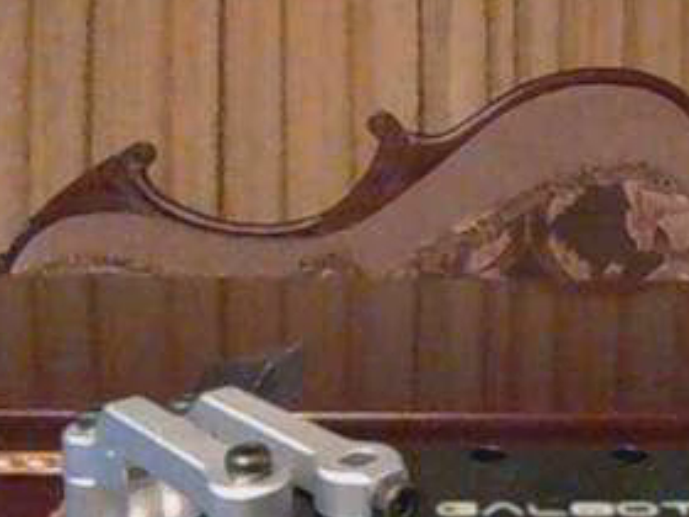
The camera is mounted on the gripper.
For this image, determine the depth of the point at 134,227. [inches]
89.7 inches
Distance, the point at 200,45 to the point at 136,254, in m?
0.773 meters
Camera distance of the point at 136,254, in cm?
224.7 centimeters
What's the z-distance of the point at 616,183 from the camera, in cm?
191.8 centimeters
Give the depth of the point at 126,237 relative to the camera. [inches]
89.4 inches
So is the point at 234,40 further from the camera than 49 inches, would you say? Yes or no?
yes
